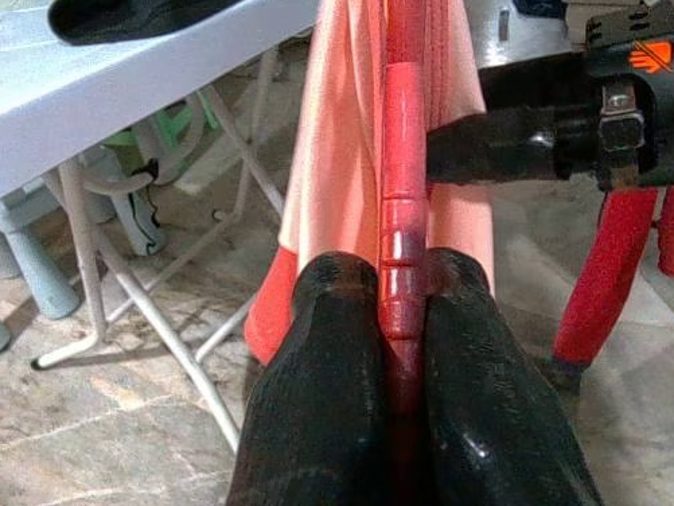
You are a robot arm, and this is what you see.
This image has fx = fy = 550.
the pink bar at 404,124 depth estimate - 8.2 cm
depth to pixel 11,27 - 43.7 cm
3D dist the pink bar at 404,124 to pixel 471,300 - 2.8 cm
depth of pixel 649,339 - 104.0 cm
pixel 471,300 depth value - 7.6 cm
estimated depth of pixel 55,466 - 96.9 cm
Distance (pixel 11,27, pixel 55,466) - 80.4 cm
